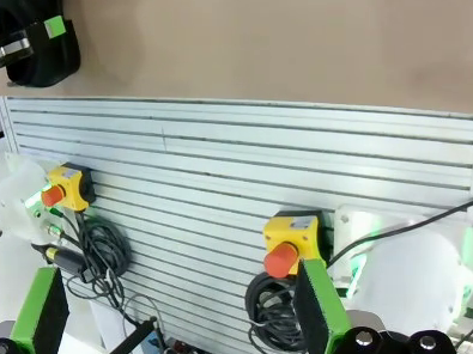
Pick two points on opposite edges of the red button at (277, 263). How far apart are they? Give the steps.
True size ≈ 5.0 cm
Opposite edges: (268, 273), (295, 247)
Size in the image = √((295 - 268)² + (273 - 247)²) = 37 px
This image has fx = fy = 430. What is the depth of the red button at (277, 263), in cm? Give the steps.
Depth = focal length × true size / size in the image = 430 × 5.0 / 37 = 58.1 cm
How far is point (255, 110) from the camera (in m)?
0.595
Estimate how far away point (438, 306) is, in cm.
41.0
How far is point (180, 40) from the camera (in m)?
0.463
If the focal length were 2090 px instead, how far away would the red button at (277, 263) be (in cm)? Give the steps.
Depth = focal length × true size / size in the image = 2090 × 5.0 / 37 = 282.4 cm
